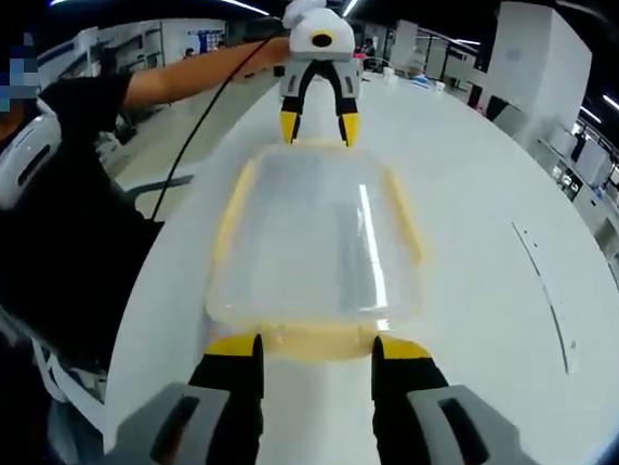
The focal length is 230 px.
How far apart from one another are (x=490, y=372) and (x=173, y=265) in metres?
0.370

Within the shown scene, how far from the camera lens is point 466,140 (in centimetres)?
57.2

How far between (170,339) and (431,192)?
41.6cm

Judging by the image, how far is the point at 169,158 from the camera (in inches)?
74.15

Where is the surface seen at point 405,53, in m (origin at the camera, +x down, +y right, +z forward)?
(-5.588, 2.888, 5.015)

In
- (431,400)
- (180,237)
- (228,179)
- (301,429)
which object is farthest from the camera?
(228,179)

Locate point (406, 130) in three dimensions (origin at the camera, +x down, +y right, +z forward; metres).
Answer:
(-0.277, 0.258, 0.535)

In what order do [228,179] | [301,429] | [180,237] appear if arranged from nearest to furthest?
[301,429] < [180,237] < [228,179]

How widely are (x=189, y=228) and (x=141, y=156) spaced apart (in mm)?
2590

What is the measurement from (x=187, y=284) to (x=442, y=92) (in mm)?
1887

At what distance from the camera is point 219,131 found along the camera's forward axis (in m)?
2.286

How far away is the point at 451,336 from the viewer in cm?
18.1

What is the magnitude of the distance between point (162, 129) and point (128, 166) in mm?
960

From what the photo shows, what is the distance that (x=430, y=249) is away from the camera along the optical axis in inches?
10.13

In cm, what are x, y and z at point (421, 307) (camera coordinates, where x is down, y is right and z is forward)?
(7.6, 11.4, 20.5)

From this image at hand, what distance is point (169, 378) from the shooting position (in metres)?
0.146

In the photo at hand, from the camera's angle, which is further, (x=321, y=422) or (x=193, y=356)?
(x=193, y=356)

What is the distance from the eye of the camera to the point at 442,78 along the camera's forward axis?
520.9 cm

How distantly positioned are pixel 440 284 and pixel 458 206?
0.573ft

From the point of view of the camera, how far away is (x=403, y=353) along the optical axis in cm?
8.3

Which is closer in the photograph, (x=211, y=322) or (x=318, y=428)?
(x=318, y=428)

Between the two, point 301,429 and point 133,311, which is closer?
point 301,429

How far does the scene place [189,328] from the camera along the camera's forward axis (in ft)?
0.598
